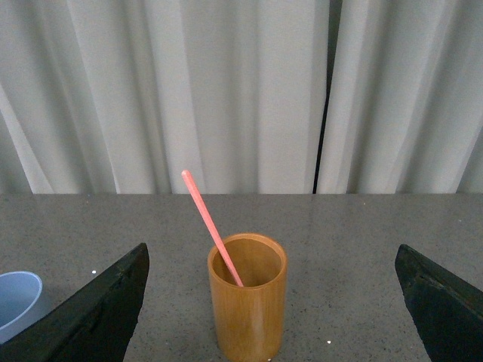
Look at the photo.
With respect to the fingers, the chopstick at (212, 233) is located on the left.
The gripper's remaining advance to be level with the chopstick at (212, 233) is 175 millimetres.
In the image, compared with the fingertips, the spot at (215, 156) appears higher.
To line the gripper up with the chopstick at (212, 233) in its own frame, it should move 40 millimetres to the left and 135 millimetres down.
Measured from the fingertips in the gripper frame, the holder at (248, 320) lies 2 millimetres to the left, 196 millimetres down and 114 millimetres forward.
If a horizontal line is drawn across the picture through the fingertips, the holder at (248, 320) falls below it.
